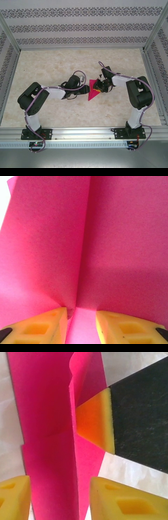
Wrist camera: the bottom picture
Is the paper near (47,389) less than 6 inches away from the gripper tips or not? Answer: Yes.
